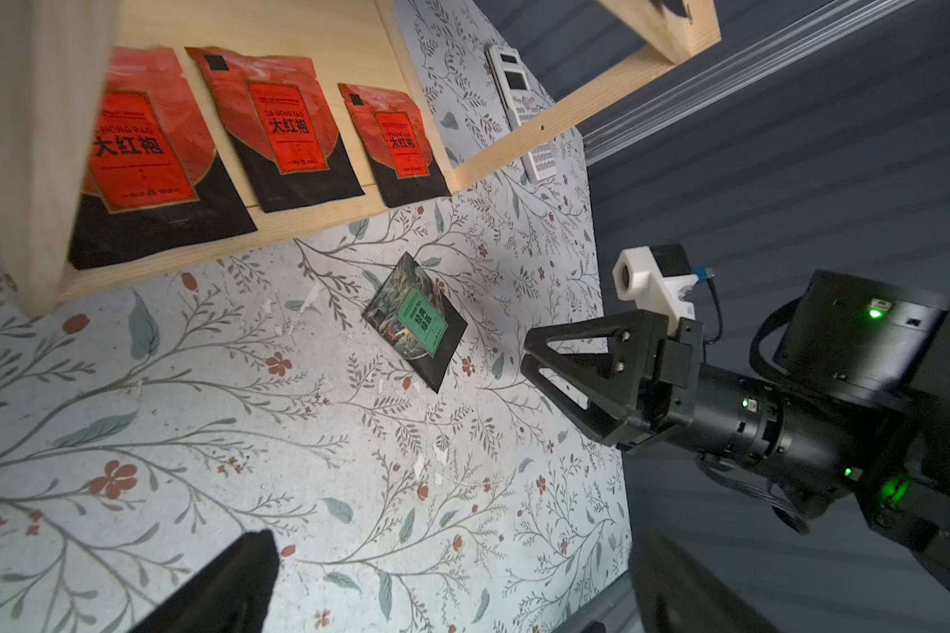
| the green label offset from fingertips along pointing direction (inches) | 8.9 |
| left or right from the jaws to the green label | left |
